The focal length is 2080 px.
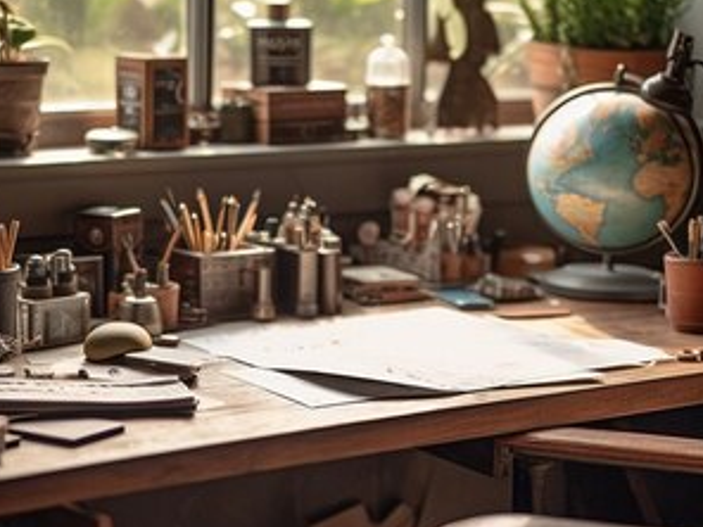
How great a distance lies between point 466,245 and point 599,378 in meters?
0.76

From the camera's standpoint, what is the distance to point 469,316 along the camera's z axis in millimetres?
3748

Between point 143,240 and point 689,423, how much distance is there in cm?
121

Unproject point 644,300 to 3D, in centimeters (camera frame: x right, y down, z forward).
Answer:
(55, 7, 391)

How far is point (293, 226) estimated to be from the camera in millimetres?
3745

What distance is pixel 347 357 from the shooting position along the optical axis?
336cm

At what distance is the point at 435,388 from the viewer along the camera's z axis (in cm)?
318

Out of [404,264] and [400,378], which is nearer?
[400,378]

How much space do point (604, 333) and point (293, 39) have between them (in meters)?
0.86

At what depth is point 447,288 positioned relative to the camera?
12.9 feet

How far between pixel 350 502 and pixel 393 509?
98mm

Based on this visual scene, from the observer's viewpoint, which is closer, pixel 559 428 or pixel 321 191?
pixel 559 428

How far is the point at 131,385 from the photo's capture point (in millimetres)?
3112

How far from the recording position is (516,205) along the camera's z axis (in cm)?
427

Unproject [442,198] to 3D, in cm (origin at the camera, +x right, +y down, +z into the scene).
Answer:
(17, -12, 398)

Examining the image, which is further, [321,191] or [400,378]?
[321,191]

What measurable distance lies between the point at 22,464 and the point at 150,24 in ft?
4.84

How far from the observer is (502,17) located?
452 cm

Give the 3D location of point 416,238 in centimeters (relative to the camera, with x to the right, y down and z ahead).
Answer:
(13, -5, 400)

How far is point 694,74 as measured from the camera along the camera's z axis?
445cm

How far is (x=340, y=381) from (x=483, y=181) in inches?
42.3
